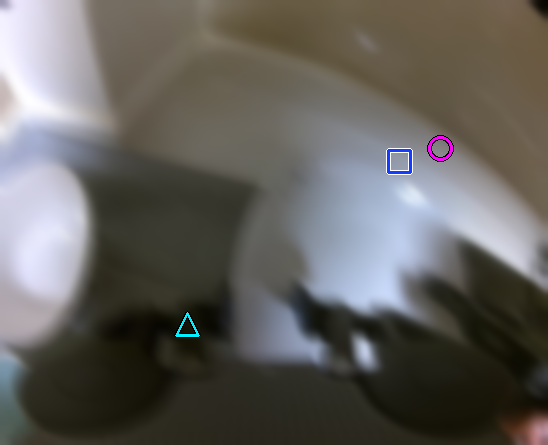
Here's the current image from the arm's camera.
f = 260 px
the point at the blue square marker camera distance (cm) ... 27.0
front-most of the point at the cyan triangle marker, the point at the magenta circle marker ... point at the cyan triangle marker
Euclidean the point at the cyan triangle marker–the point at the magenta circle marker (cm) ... 37.2
